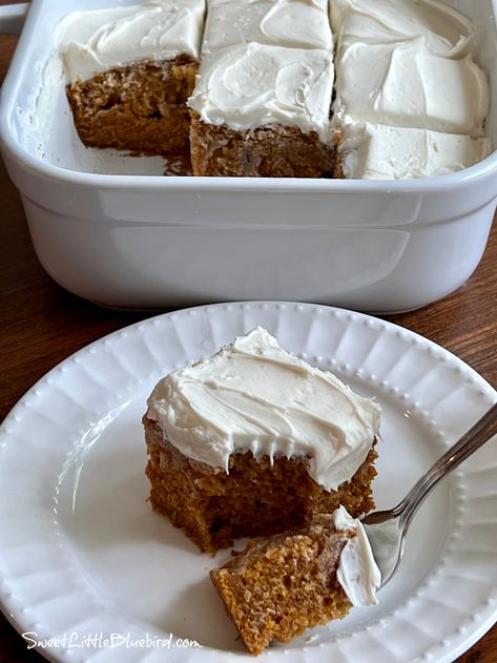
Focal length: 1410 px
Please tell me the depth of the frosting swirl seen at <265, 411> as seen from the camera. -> The camera is 0.496 m from the frosting swirl seen at <265, 411>.
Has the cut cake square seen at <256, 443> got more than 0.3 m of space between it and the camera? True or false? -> True
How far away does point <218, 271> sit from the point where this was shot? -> Estimated at 0.590 m.
